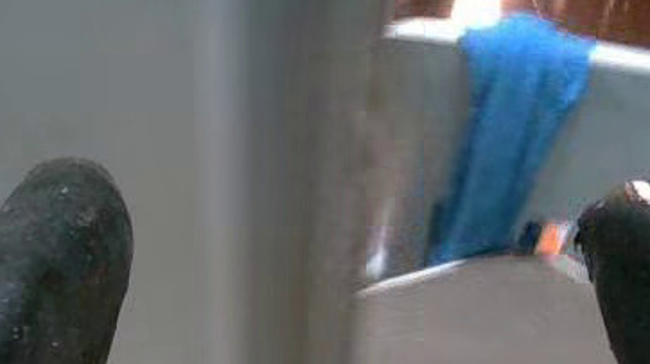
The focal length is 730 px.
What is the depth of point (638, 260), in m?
0.088
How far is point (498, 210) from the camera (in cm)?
71.5
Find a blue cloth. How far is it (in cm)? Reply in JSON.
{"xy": [527, 67], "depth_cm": 64.6}
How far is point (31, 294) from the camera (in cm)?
6.8
